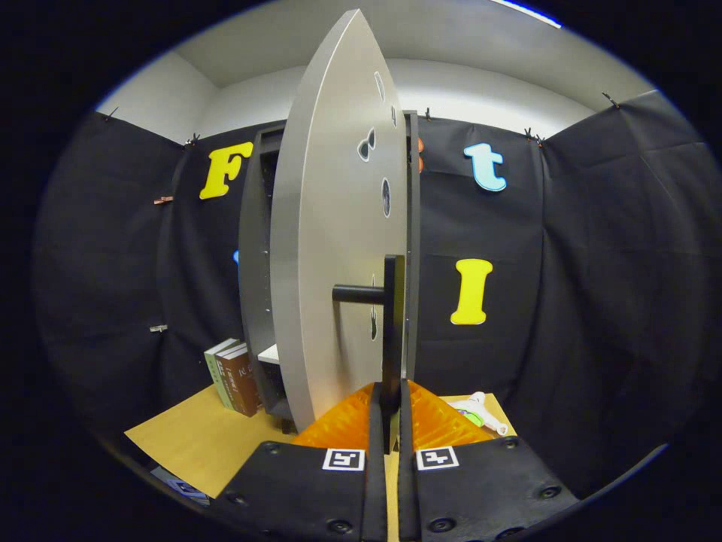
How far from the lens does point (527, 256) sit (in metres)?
0.86

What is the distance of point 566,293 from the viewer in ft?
2.34

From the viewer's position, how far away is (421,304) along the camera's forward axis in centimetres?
93.9

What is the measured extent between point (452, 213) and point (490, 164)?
1.063 ft

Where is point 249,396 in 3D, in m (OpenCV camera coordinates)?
(-0.372, 0.446, 0.633)

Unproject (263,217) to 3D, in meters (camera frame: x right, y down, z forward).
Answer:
(-0.238, -0.147, 0.555)

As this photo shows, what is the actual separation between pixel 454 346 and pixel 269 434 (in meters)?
0.81

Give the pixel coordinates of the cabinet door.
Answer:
(332, 248)

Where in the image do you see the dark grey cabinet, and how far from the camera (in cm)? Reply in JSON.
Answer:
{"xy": [253, 256], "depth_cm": 53.4}

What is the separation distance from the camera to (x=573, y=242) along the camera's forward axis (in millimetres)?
684

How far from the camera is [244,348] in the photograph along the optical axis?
2.199 feet

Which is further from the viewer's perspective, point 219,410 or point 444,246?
point 444,246

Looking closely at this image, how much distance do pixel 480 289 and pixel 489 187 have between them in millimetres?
486

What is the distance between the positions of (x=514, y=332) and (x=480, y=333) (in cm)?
16.9

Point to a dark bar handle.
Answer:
[392, 324]

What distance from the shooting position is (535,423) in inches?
27.14

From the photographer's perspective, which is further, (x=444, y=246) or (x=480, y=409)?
(x=444, y=246)

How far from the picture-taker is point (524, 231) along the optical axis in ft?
2.80

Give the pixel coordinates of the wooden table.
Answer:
(198, 439)

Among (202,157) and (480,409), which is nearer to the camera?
(480,409)

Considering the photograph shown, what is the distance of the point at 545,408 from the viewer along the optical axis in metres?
0.67
